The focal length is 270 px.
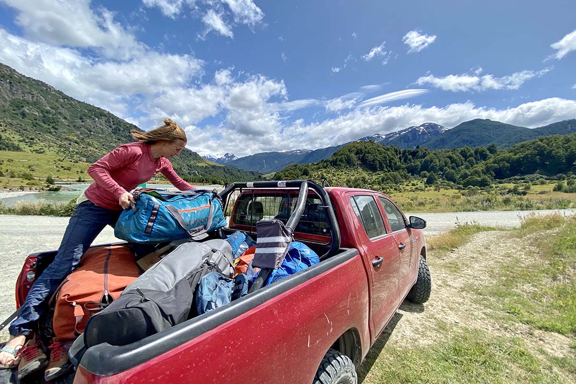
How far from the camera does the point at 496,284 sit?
5.16m

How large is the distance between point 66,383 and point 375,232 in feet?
8.36

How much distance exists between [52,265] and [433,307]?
4.84 metres

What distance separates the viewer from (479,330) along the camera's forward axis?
3629 mm

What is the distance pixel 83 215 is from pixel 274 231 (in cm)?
168

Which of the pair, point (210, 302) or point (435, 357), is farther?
point (435, 357)

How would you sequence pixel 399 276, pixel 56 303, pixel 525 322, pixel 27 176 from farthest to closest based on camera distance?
1. pixel 27 176
2. pixel 525 322
3. pixel 399 276
4. pixel 56 303

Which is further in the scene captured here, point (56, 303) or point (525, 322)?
point (525, 322)

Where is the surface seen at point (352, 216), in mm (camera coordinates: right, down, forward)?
(588, 221, 2441)

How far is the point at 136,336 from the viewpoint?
106 cm

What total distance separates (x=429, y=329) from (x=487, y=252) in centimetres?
526

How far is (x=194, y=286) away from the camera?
1.53 metres

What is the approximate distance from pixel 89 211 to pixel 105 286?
0.95m

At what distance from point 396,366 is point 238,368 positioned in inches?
95.3

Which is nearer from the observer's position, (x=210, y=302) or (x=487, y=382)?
(x=210, y=302)

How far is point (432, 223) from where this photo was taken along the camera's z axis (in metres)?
16.9

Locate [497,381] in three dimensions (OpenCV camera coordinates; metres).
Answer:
(2.09, 1.89, 2.68)

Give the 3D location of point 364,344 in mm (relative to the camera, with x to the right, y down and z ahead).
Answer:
(630, 1261, 2219)

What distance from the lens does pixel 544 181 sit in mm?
62375

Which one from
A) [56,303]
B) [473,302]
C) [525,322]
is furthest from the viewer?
[473,302]

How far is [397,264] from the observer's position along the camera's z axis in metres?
2.93

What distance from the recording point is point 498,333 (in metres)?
3.54

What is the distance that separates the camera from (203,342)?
3.60ft
